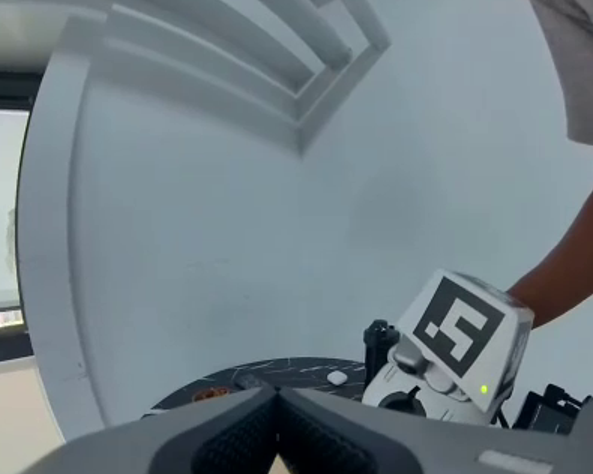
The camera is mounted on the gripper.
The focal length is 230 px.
The camera is separated from pixel (344, 345) by 97.0 centimetres.
The camera is separated from pixel (344, 144) by 97.9 centimetres.
The camera is separated from pixel (122, 101) by 48.9 centimetres.
The camera is separated from pixel (194, 116) by 67.6 centimetres.
The camera is separated from pixel (167, 252) by 57.6 centimetres.
